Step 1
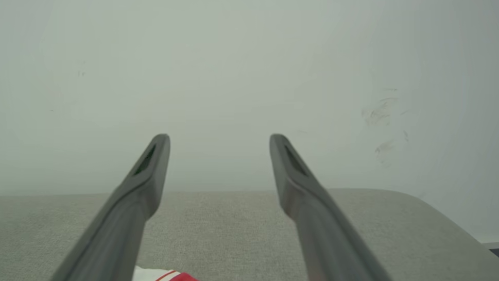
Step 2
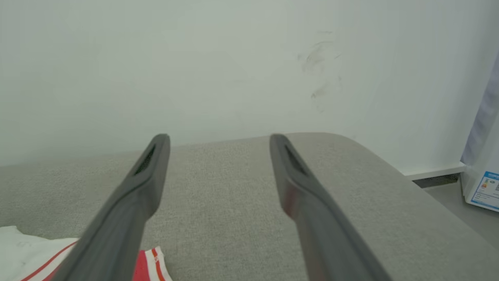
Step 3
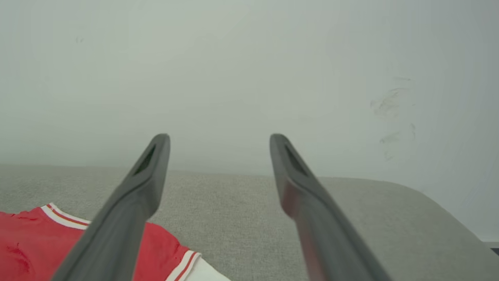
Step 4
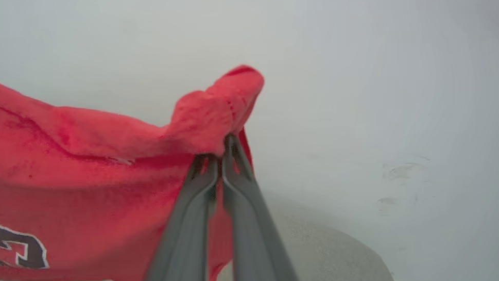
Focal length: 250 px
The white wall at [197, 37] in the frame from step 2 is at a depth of 53.3 cm.
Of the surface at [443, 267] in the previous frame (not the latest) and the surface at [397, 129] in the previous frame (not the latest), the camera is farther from the surface at [397, 129] in the previous frame (not the latest).
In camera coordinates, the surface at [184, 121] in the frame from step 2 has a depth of 60.6 cm.
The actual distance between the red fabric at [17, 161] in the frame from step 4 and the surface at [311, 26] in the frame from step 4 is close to 54.0 cm.
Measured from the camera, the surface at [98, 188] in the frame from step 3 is 40.0 cm away.
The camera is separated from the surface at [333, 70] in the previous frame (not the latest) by 59.0 cm.
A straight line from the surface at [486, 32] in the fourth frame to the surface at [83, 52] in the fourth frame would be 90.9 cm long.
